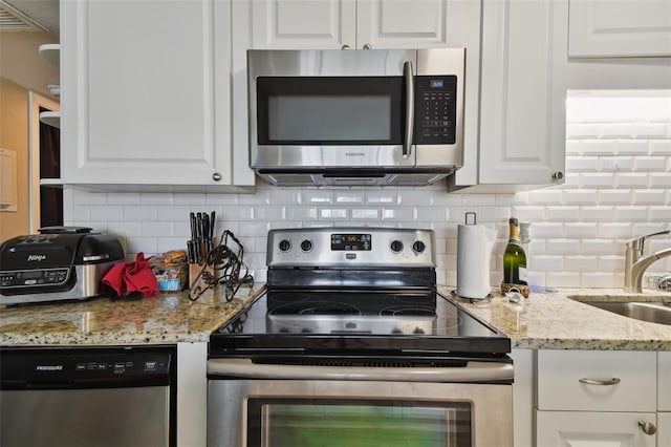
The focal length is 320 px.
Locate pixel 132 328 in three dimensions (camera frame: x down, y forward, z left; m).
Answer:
(0.29, 0.89, 0.55)

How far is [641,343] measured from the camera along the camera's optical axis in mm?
840

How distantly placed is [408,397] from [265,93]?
1.05 metres

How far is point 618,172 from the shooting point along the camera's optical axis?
147 cm

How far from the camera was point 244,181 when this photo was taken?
1243 millimetres

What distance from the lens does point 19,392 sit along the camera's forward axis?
854 mm

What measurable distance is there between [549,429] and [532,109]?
40.5 inches

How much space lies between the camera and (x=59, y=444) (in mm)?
849

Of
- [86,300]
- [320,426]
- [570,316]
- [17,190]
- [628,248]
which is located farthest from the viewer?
[17,190]

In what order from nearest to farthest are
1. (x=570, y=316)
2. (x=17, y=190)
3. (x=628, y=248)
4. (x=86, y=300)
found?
1. (x=570, y=316)
2. (x=86, y=300)
3. (x=628, y=248)
4. (x=17, y=190)

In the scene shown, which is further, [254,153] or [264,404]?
[254,153]

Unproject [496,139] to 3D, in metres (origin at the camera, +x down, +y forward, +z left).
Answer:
(-0.31, 1.20, -0.60)

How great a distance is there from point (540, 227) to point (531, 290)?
304mm

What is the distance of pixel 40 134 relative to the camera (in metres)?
2.35

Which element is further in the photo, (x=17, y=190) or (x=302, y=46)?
(x=17, y=190)

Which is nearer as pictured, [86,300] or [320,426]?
[320,426]

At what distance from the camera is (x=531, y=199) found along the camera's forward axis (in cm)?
150

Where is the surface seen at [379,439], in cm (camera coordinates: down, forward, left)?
(56, 84, -11)

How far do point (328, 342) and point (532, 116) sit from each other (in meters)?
1.07

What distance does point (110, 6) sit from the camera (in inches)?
47.2

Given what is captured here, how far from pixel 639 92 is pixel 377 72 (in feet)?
3.52

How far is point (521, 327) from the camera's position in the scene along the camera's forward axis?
0.92m

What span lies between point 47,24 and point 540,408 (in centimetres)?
241
